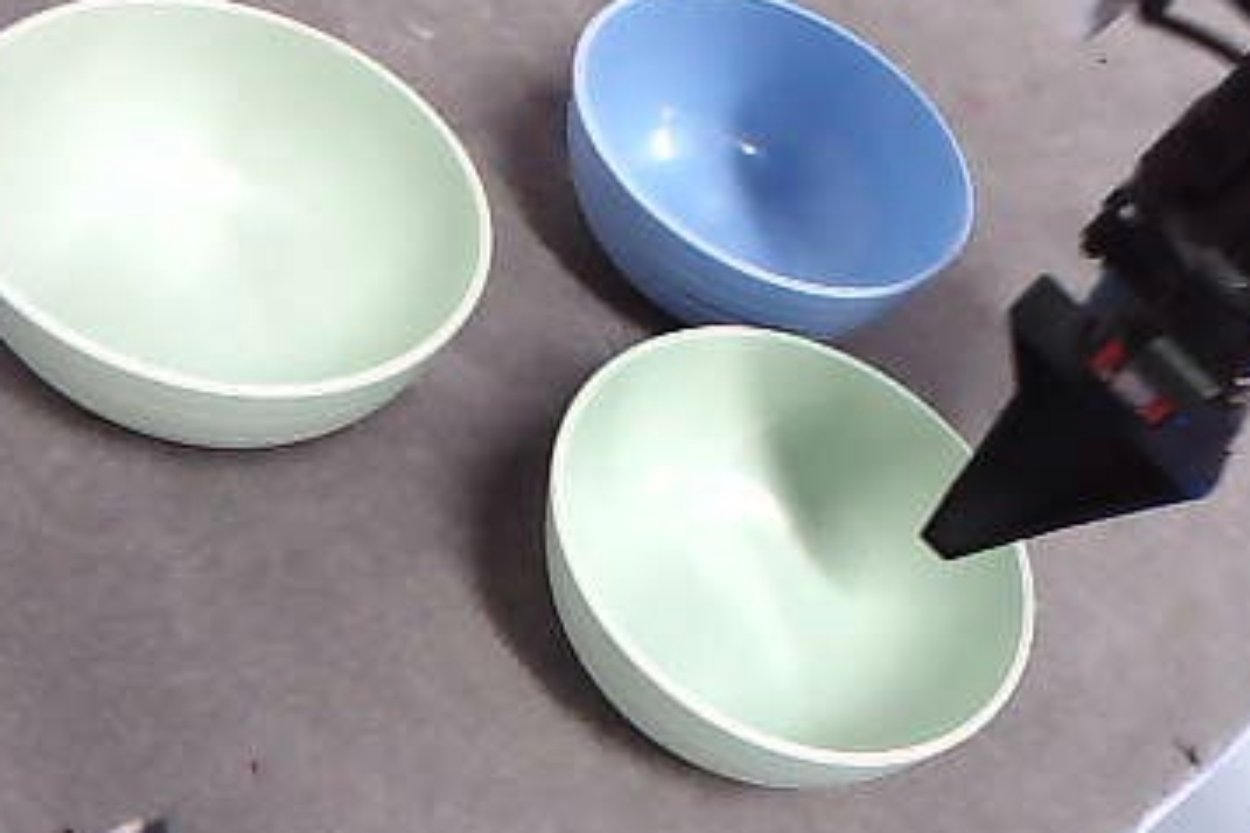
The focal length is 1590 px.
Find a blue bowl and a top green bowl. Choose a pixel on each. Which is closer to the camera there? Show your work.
Blue bowl: pixel (768, 180), depth: about 56.4 cm
Top green bowl: pixel (222, 232), depth: about 45.2 cm
Depths: 45.2 < 56.4
Closer: top green bowl
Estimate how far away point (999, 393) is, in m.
0.56
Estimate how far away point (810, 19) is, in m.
0.55
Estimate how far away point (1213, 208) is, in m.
0.37
